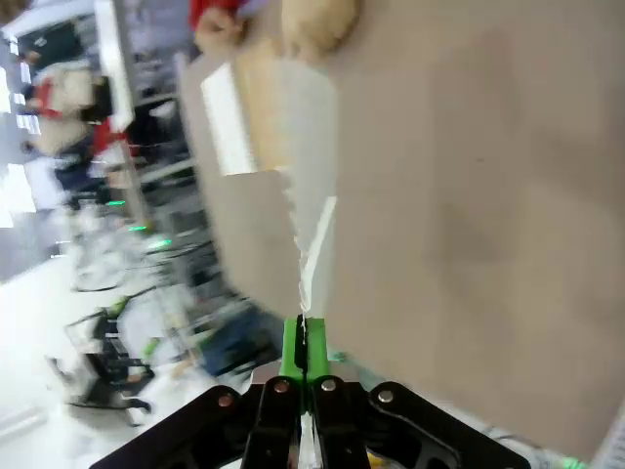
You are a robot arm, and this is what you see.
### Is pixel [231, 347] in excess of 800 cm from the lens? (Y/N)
N

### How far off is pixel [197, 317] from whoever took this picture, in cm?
approximately 285.7 cm

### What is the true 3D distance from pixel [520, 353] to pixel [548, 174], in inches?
approximately 7.7 in

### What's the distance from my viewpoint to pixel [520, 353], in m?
approximately 0.325 m

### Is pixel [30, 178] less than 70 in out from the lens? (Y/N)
N

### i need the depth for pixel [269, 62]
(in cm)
approximately 47.8 cm

